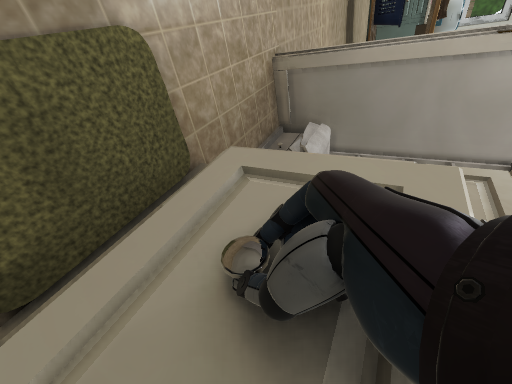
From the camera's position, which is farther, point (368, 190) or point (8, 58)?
point (8, 58)

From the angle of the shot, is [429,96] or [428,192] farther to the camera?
[429,96]

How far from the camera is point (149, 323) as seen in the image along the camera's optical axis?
0.14 m

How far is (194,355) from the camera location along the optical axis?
0.12 metres

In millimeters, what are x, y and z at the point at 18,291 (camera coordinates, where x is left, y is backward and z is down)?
(488, -480, 204)

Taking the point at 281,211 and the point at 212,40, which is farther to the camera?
the point at 212,40

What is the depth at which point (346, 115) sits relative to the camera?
50.22 inches

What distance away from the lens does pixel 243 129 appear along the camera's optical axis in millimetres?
1140

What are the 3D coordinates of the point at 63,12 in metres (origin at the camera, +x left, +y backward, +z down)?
(0.397, -0.481, -0.370)

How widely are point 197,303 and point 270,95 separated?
1.34 m

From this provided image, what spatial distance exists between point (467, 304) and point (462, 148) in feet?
4.80

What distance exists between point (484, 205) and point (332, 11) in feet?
7.81

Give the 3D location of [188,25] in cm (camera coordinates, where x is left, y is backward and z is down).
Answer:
(21.9, -75.8, -54.1)

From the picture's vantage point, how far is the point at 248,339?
124 millimetres

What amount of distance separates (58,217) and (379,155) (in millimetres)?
1384

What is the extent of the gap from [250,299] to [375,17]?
3376 millimetres

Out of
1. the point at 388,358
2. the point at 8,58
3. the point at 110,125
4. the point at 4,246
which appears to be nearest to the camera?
the point at 388,358

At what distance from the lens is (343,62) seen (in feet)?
3.70

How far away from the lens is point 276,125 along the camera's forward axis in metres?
1.46

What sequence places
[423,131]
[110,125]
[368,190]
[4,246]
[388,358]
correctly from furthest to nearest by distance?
1. [423,131]
2. [110,125]
3. [4,246]
4. [368,190]
5. [388,358]

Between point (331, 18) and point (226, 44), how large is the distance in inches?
67.92

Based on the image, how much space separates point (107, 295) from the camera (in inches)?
6.35

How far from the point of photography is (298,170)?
0.25m
